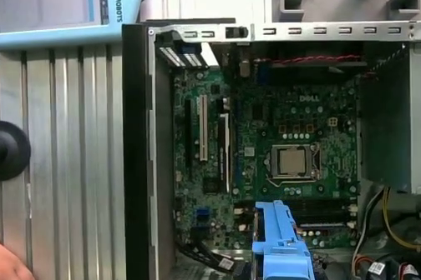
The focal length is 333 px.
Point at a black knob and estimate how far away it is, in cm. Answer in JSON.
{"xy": [5, 152], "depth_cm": 44.5}
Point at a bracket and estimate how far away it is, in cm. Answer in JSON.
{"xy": [281, 252], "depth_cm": 14.4}
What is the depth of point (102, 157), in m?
0.458
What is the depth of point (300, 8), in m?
0.448
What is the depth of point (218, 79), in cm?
44.1
